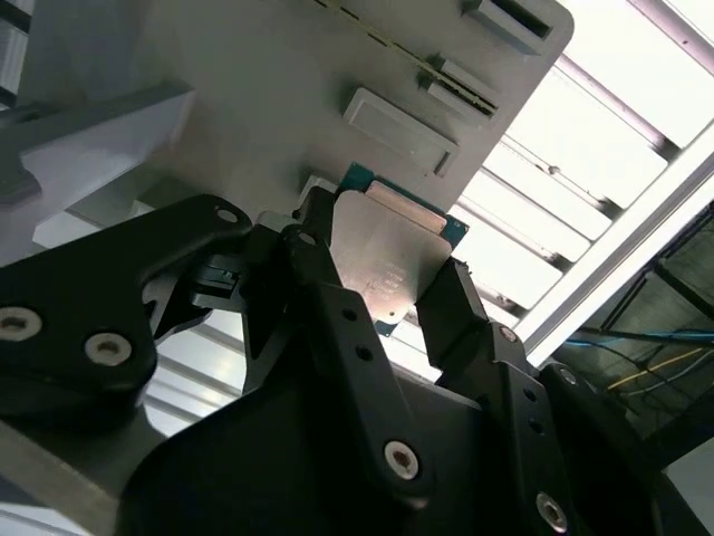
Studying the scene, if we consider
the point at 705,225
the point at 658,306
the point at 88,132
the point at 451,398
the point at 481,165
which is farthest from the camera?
the point at 658,306

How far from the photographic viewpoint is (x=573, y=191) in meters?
0.243

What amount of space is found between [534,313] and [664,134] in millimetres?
121

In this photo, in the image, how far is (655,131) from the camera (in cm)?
22.7

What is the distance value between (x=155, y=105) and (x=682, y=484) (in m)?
1.410

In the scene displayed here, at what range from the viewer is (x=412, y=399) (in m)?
0.083

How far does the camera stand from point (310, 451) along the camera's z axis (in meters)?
0.067

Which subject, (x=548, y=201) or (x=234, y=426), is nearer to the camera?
(x=234, y=426)

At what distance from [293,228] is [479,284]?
0.604 feet

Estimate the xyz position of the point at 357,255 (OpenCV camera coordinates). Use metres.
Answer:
(0.001, -0.003, 0.142)

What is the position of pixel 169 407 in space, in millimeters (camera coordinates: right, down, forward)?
(-135, 103, 319)

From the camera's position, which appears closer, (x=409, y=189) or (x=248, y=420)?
(x=248, y=420)

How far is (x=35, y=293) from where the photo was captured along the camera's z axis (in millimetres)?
64

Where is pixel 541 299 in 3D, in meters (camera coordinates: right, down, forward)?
(0.116, 0.021, 0.275)

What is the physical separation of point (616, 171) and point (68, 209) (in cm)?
30.4

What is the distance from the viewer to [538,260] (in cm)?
26.2

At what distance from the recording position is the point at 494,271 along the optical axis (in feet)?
0.871

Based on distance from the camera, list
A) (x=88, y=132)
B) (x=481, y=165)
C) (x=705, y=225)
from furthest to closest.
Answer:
1. (x=705, y=225)
2. (x=481, y=165)
3. (x=88, y=132)

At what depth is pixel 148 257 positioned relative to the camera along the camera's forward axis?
82mm

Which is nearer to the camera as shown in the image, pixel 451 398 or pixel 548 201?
pixel 451 398

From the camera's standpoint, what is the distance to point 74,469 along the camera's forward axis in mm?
54

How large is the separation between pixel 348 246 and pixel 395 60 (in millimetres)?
112

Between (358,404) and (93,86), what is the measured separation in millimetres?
221
